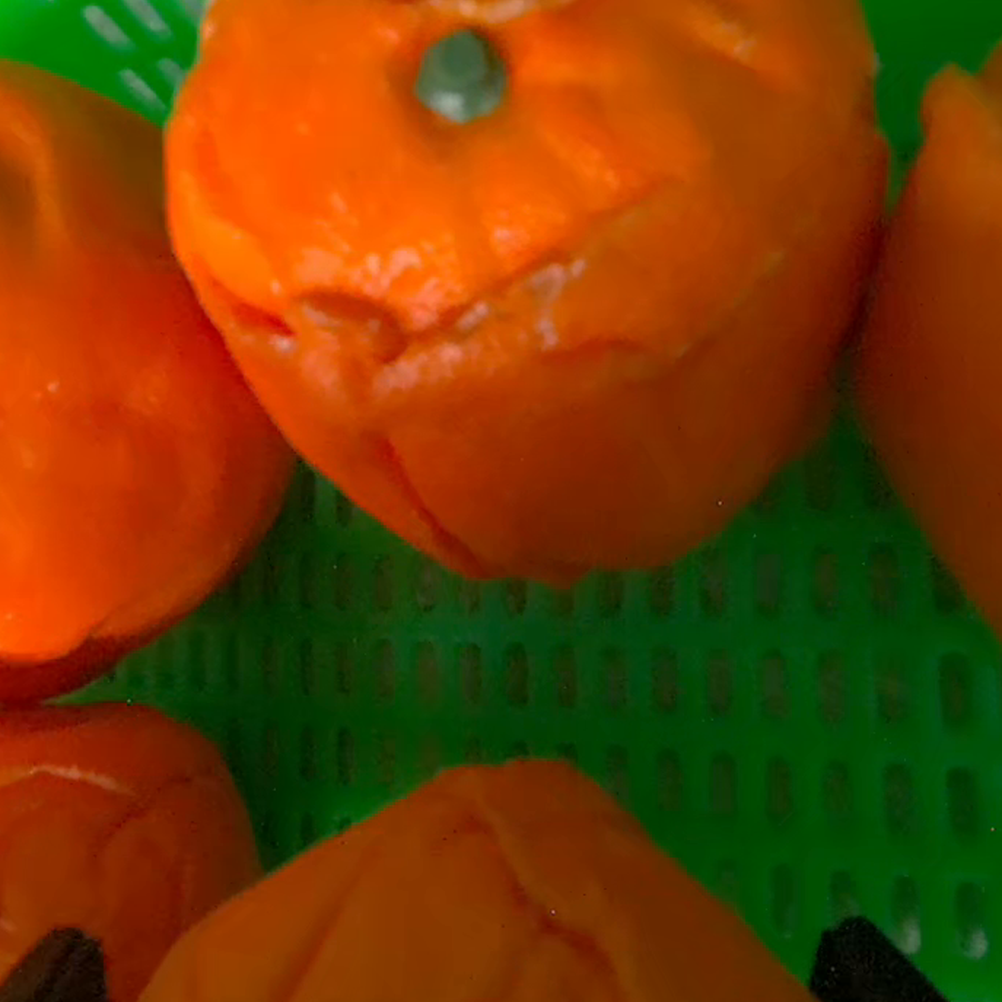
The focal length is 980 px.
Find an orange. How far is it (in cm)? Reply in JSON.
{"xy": [528, 149], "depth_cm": 7.5}
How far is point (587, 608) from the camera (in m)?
0.128
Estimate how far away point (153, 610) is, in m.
0.116
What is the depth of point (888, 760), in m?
0.113
